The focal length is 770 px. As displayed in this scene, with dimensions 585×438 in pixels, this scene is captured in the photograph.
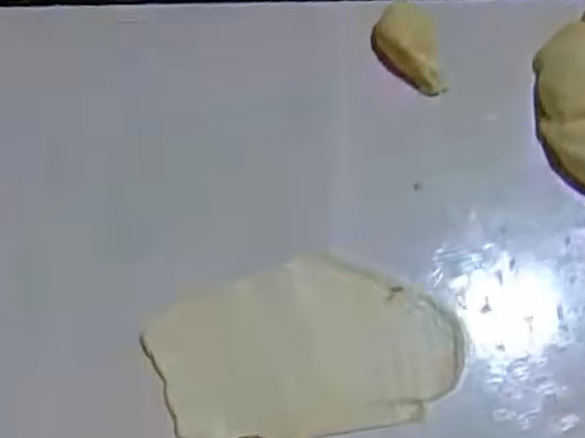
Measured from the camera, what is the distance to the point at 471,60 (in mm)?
445

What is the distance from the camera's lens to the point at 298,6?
44.7 centimetres

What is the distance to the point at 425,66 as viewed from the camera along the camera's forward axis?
42.8 cm

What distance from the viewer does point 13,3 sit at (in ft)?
1.461

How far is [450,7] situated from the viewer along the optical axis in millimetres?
462

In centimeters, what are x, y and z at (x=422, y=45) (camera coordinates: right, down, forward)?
(7.1, -9.3, 42.7)

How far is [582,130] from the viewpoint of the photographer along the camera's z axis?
42.3 centimetres

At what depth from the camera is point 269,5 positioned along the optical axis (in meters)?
0.452

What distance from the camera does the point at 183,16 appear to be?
0.444 meters

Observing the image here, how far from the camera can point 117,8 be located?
17.39 inches
